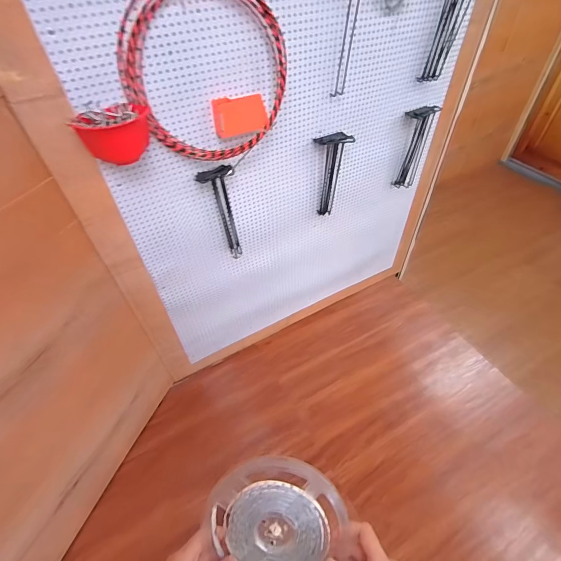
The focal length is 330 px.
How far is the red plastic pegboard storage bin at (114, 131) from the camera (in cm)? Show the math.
Edges: (68, 125), (148, 125)
Physical size: about 17.8 cm
Size in pixels = 148 - 68 = 80 px
Depth = focal length * physical size / size in pixels = 330 * 17.8 / 80 = 73.4 cm
